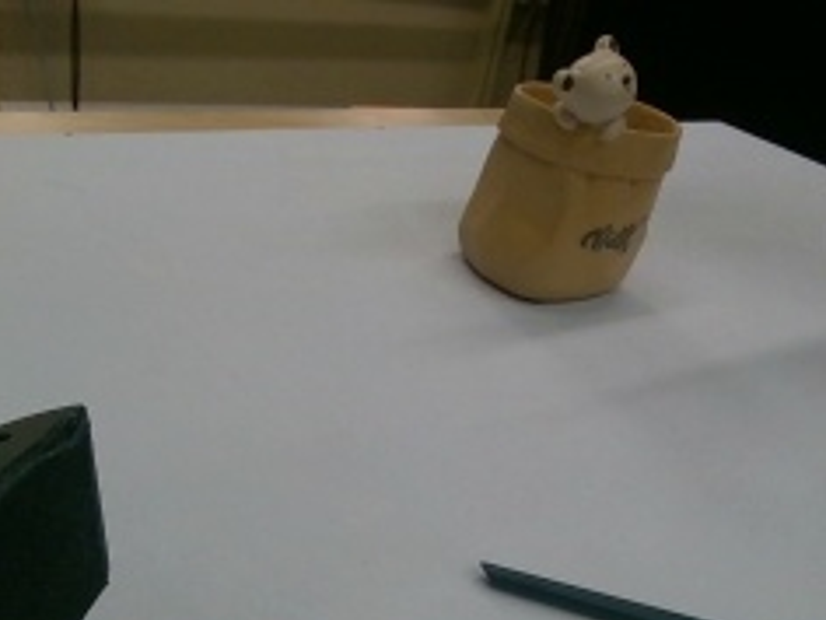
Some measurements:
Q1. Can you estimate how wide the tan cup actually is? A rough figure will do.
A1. 0.07 m

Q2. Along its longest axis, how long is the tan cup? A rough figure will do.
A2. 0.10 m

